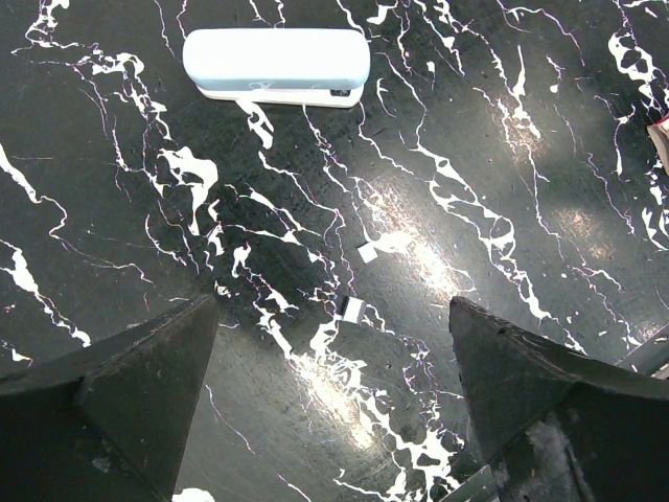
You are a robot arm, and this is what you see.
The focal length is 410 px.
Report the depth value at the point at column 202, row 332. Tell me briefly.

In camera coordinates, the point at column 202, row 332 has a depth of 13.5 centimetres.

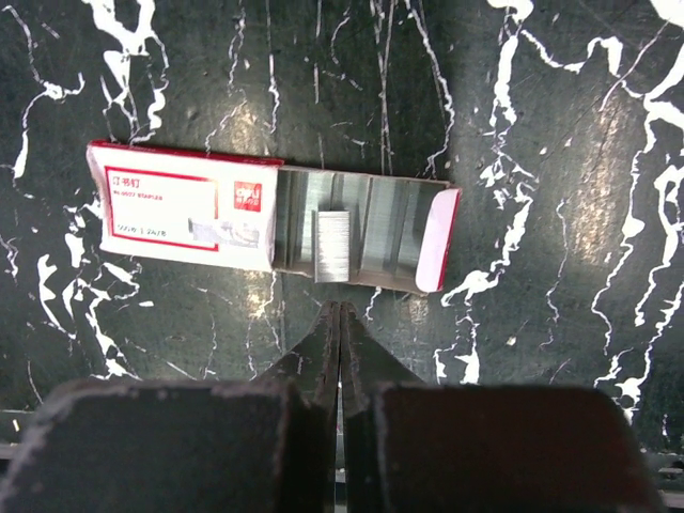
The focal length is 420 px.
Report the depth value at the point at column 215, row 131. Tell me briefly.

In camera coordinates, the point at column 215, row 131 has a depth of 14.9 centimetres.

